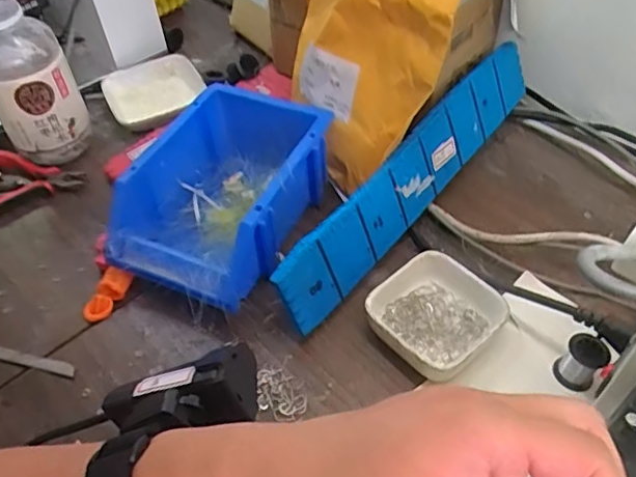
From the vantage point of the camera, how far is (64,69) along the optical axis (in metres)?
0.587

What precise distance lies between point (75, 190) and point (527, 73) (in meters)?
0.460

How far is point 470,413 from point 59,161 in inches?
21.06

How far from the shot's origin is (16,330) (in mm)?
477

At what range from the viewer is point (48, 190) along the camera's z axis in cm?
58.0

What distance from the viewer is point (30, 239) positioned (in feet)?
1.784

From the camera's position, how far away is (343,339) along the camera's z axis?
451 millimetres

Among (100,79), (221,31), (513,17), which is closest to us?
(513,17)

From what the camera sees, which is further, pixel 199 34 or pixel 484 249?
pixel 199 34

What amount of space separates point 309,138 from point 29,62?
0.272 m

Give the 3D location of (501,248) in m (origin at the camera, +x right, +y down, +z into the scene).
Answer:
(0.153, 0.008, 0.497)

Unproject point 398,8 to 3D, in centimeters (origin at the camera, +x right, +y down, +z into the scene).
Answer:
(5.9, -16.7, 43.3)

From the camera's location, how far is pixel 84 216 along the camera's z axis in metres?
0.560

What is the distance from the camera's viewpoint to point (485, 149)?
58.9 centimetres

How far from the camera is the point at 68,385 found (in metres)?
0.440

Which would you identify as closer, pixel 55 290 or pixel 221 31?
pixel 55 290

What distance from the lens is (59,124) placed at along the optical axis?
57.4 cm

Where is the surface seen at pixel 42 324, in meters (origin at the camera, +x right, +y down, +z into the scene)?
(-0.221, 0.069, 0.477)

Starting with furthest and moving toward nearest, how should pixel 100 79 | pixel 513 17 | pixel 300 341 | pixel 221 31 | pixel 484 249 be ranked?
pixel 221 31 → pixel 100 79 → pixel 513 17 → pixel 484 249 → pixel 300 341

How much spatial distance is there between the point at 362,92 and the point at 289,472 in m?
0.342

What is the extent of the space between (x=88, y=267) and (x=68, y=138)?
0.155 meters

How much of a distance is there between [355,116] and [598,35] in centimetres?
23.1

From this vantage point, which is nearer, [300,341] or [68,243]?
[300,341]
